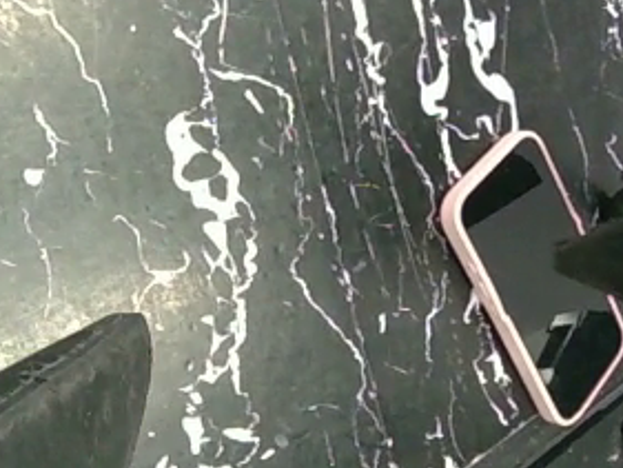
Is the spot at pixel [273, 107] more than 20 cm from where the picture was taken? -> Yes
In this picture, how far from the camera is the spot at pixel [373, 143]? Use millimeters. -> Roughly 383 mm
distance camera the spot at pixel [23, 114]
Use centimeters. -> Roughly 29.5 cm
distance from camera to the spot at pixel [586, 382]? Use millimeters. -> Roughly 464 mm
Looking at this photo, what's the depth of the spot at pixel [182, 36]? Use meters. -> Roughly 0.328 m
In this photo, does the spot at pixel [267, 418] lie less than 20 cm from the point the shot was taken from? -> No
